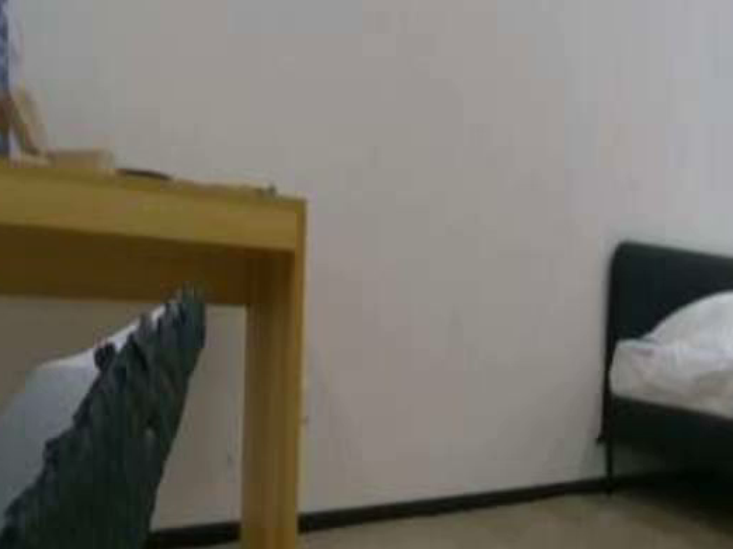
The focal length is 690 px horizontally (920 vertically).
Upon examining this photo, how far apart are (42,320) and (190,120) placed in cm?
57.5

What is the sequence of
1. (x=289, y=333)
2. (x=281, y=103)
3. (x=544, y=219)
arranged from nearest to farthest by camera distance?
(x=289, y=333) < (x=281, y=103) < (x=544, y=219)

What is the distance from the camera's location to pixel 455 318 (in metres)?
2.47

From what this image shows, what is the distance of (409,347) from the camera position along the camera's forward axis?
2.39 m

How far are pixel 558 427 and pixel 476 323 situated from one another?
52.1 centimetres

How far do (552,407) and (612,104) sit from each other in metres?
0.99

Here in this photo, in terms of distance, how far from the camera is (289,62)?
7.162 feet

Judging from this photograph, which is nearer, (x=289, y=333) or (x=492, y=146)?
(x=289, y=333)

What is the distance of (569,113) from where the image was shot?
270.1cm

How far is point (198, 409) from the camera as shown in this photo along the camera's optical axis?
2.09m

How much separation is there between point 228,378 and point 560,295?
133.9cm

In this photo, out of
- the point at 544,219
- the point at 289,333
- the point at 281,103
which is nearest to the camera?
the point at 289,333

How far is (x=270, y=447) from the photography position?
72.85 inches

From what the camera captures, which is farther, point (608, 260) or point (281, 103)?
point (608, 260)

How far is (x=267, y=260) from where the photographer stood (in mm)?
1928

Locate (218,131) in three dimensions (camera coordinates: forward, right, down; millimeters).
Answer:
(2089, -429, -314)

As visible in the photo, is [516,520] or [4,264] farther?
[516,520]

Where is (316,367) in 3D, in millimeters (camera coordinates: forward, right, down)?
(2226, -154, 226)

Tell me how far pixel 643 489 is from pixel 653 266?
0.73m

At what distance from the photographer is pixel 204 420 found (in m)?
2.10

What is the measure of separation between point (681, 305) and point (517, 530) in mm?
1211

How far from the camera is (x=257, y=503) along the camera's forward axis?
193.8cm

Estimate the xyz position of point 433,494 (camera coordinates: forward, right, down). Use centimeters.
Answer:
(242.4, 24.3, 59.4)
